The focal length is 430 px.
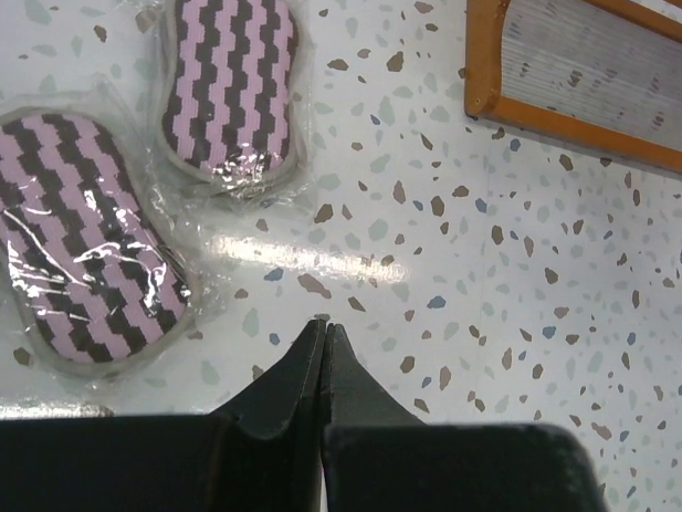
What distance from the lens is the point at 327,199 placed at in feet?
1.175

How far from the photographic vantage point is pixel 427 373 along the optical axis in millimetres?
373

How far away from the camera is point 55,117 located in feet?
0.824

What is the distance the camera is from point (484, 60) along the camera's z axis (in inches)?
15.58

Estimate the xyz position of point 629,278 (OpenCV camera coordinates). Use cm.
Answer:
(32.6, 2.5, 47.4)

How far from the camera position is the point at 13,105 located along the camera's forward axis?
0.288 m

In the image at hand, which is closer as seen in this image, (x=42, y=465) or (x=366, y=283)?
(x=42, y=465)

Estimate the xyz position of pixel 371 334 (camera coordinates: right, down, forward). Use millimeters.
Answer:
(26, 65, 358)

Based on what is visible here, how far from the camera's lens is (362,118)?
37.7 cm

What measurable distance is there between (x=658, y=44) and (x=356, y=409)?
2.211 ft

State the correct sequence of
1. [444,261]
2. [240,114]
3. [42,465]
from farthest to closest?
[444,261] → [240,114] → [42,465]

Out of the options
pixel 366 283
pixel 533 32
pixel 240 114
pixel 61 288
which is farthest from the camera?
pixel 533 32

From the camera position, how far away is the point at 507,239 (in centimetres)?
41.9

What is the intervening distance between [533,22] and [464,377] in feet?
1.261

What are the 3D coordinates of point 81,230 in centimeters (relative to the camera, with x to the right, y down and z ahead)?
(-14.5, -1.4, 24.2)

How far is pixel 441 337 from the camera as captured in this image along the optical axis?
381 mm

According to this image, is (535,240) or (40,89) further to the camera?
(535,240)

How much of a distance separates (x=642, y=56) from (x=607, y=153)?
151 mm

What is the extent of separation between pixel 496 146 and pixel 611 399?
0.965 feet

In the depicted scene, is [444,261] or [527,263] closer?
[444,261]

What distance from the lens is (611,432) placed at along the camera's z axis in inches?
17.33

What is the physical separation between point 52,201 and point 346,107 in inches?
9.19

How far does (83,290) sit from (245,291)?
11.3 centimetres
